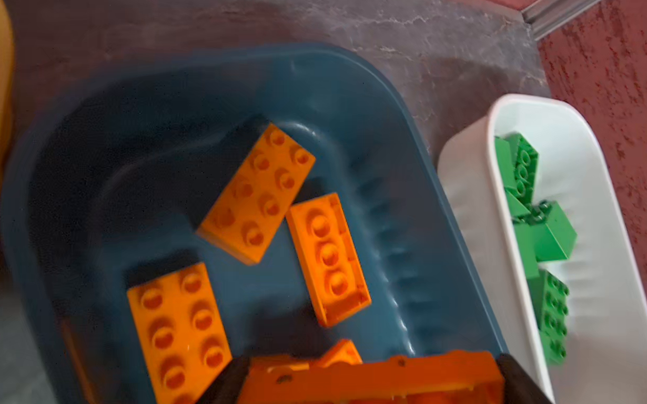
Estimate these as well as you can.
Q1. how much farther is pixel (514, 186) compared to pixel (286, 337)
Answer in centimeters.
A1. 7.0 centimeters

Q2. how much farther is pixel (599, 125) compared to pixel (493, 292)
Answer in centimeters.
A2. 18.8 centimeters

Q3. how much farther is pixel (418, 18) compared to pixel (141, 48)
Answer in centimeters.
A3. 11.0 centimeters

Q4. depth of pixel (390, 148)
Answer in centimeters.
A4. 20.0 centimeters

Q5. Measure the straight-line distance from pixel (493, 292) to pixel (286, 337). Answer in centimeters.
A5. 13.3 centimeters

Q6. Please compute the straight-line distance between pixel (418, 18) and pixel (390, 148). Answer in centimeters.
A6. 17.5 centimeters

